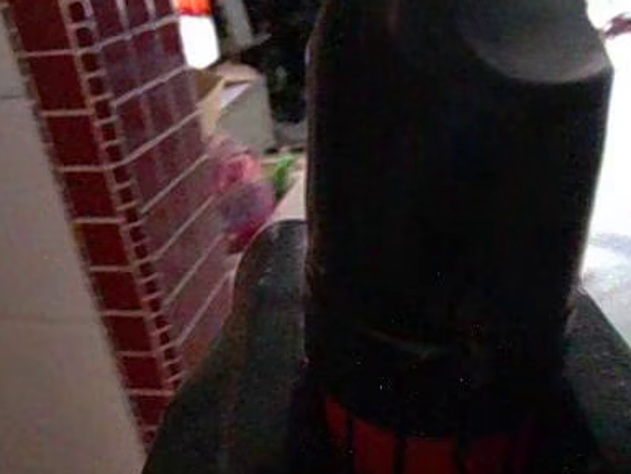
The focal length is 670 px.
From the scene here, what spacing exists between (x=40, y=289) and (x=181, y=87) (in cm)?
24.4

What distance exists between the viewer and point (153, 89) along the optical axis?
636mm

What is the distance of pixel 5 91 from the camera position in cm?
58.1

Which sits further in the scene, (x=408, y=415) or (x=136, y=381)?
(x=136, y=381)

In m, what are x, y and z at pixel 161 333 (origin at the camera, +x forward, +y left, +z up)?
(0.651, 0.147, -0.092)

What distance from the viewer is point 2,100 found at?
0.587 meters

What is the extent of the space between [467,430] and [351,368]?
0.039 feet

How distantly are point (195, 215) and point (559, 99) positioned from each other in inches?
26.20

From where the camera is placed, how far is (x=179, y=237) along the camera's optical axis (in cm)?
67.4

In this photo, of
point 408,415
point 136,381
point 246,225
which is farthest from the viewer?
point 246,225

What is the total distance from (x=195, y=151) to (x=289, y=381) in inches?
26.41

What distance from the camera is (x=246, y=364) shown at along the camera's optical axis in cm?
6.3

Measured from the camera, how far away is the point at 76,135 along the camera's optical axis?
574mm

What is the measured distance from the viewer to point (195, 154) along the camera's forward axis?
2.337 feet

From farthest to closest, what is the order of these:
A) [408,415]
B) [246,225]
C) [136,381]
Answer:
[246,225] > [136,381] > [408,415]

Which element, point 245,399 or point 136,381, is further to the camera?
point 136,381

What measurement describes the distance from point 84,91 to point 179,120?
0.141 metres

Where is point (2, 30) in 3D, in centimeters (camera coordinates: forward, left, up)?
(55.4, 25.4, 16.9)

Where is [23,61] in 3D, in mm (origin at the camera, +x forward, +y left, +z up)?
(559, 239, 145)

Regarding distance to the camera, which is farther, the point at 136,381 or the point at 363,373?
the point at 136,381

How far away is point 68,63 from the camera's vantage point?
21.45 inches

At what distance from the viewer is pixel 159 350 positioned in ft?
2.155
